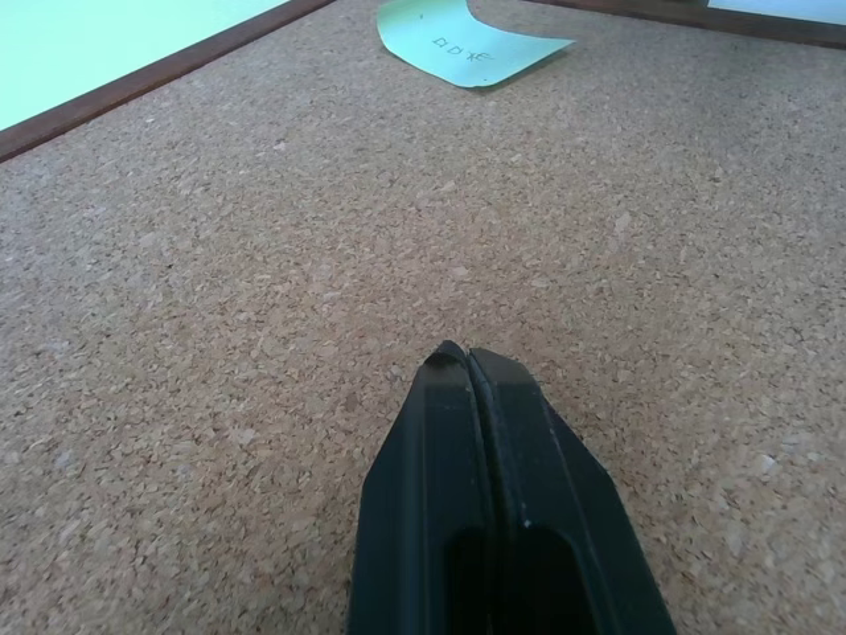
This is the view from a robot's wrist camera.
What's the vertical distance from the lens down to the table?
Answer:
8.9 cm
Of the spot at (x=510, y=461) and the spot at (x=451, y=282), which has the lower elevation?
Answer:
The spot at (x=451, y=282)
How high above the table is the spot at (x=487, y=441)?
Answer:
2.5 cm
